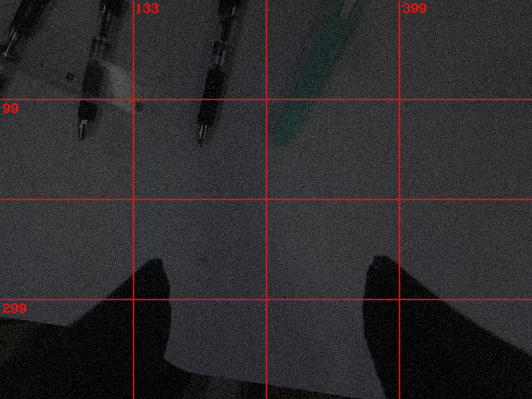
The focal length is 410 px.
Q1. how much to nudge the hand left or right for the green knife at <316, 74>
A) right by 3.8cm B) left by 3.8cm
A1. A) right by 3.8cm

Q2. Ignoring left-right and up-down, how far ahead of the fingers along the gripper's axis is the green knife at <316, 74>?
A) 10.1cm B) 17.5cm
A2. B) 17.5cm

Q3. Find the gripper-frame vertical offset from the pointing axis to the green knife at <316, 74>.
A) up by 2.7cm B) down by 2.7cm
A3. A) up by 2.7cm

